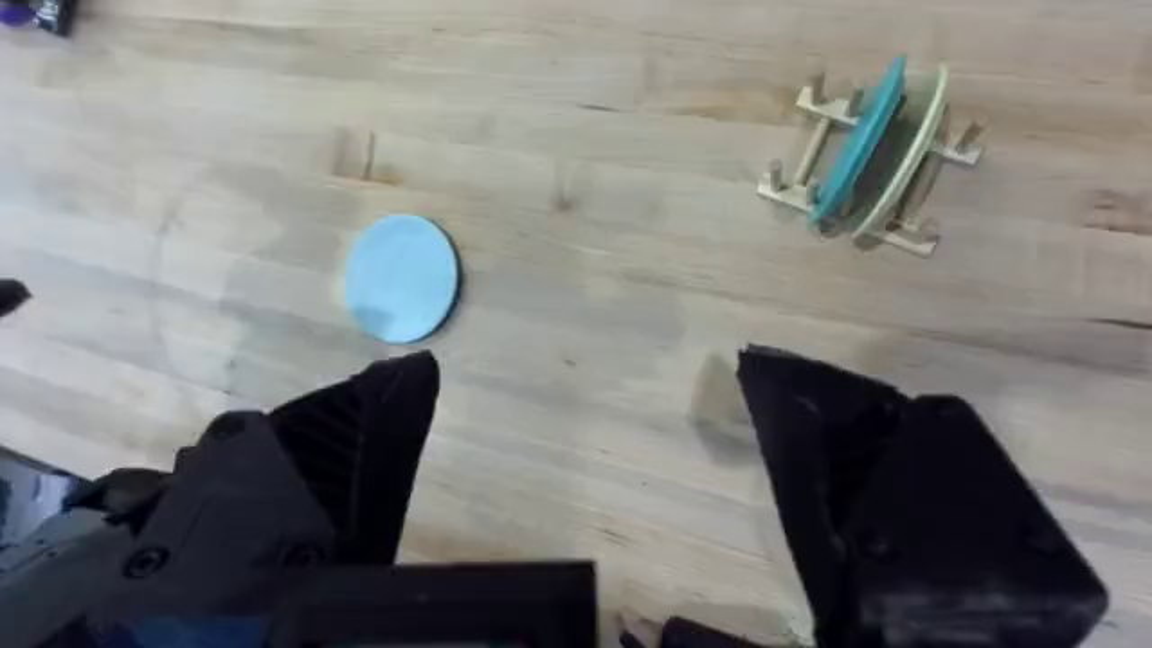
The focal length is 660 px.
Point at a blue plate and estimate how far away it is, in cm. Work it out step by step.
Pixel: (402, 278)
Edges: (392, 342), (413, 214)
Size in pixels = sqrt((413 - 392)^2 + (342 - 214)^2) = 130 px
Physical size: about 11.5 cm
Distance from the camera = focal length * physical size / size in pixels = 660 * 11.5 / 130 = 58.4 cm
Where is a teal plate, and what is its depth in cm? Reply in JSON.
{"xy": [861, 126], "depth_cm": 37.3}
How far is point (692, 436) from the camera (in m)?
0.505
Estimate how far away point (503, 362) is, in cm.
55.7
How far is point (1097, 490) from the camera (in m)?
0.423
